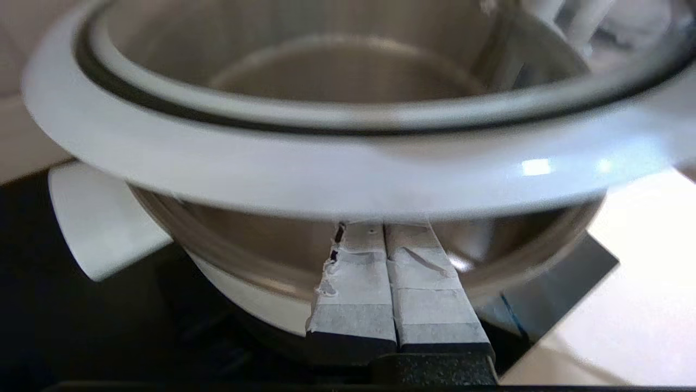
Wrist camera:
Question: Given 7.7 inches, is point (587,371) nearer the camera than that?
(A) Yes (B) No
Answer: (B)

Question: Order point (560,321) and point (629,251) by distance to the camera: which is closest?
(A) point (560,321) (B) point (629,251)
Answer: (A)

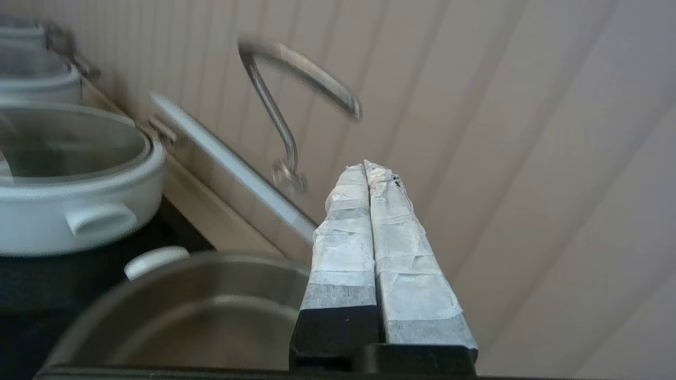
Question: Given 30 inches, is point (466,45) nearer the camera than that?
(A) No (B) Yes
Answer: (B)

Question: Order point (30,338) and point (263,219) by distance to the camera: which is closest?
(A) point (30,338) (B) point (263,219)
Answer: (A)

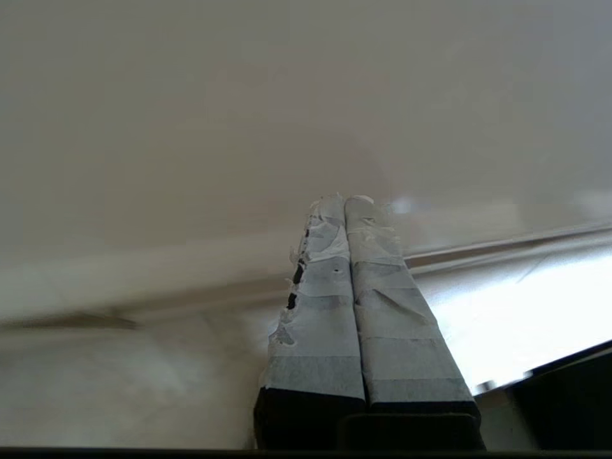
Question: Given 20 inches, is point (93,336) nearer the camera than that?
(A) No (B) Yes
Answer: (B)

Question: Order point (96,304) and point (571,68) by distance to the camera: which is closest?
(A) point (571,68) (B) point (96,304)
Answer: (B)

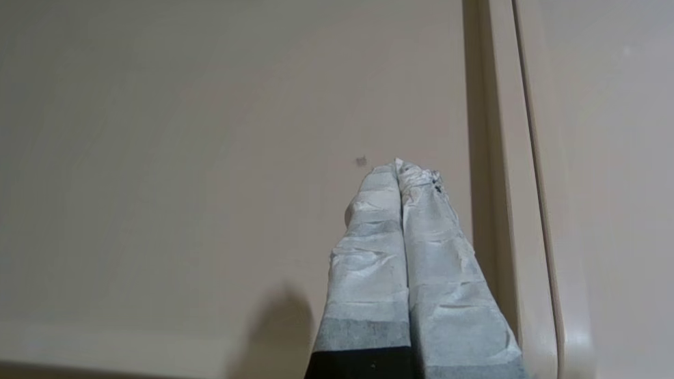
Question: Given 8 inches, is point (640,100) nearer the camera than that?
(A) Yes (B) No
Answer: (B)

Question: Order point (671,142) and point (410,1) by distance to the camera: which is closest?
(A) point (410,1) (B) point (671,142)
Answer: (B)

